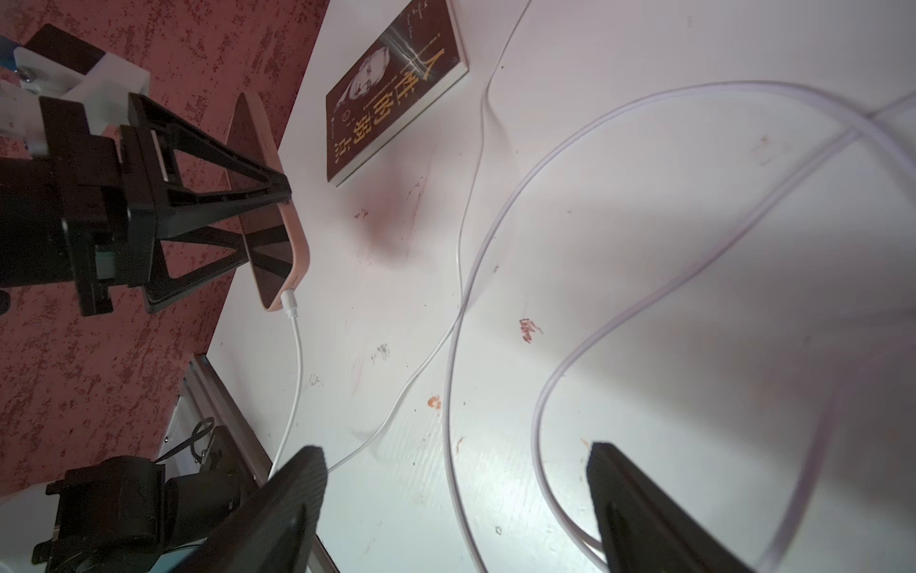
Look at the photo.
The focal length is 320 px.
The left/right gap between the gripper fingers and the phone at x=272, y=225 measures 12.9cm left.
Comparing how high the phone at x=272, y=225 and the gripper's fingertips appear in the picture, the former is higher.
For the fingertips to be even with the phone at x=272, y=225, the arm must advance 15.5cm.
